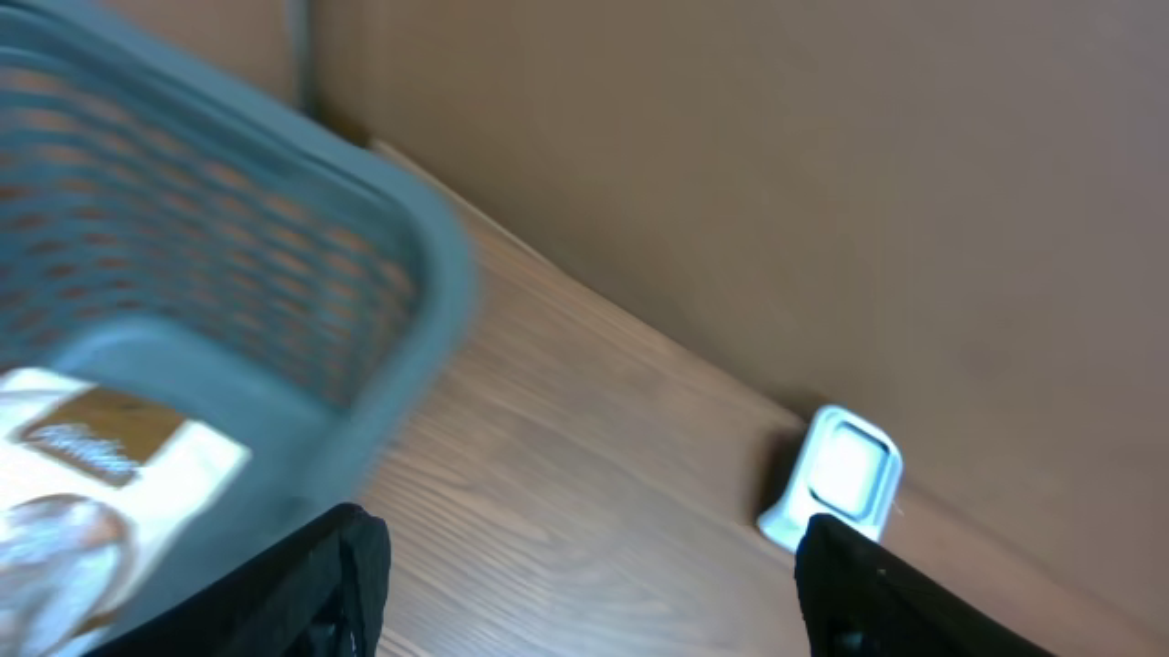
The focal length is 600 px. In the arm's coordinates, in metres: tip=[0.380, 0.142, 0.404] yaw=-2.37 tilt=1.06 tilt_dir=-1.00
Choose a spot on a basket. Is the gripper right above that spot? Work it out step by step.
Basket: pixel (238, 271)
Spot straight below the gripper: below the picture
Gap right in the picture ≈ -0.141 m
Gap up in the picture ≈ 0.210 m
Picture right, in the arm's axes = (cos(yaw), sin(yaw)) = (cos(-2.37), sin(-2.37)) = (-0.717, -0.697)
Picture up, in the arm's axes = (-sin(yaw), cos(yaw)) = (0.697, -0.717)
Move = gap right · picture right + gap up · picture up = -0.141 · (-0.717, -0.697) + 0.210 · (0.697, -0.717) = (0.247, -0.052) m
Target = tip + move = (0.380, 0.142) + (0.247, -0.052) = (0.627, 0.090) m
Distance to move = √(0.247² + (-0.052)²) = 0.252 m
Lined up (within 0.02 m)? 0.252 ≥ 0.02, so no
